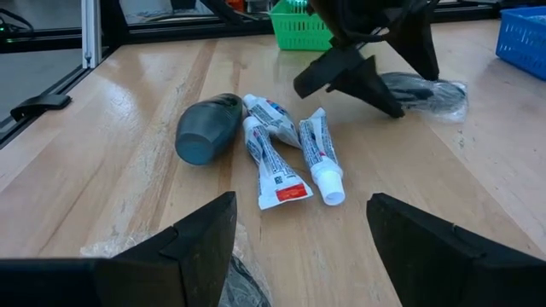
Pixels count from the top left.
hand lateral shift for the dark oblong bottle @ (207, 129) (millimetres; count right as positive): -61
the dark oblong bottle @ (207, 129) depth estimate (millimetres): 209
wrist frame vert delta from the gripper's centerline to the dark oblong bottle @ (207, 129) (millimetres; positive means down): -1
